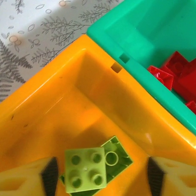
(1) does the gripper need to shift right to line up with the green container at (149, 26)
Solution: yes
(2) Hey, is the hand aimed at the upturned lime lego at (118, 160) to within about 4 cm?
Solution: no
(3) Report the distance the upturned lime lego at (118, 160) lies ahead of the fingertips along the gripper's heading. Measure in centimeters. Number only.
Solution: 5.3
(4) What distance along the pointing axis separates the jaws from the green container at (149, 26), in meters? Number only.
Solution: 0.162
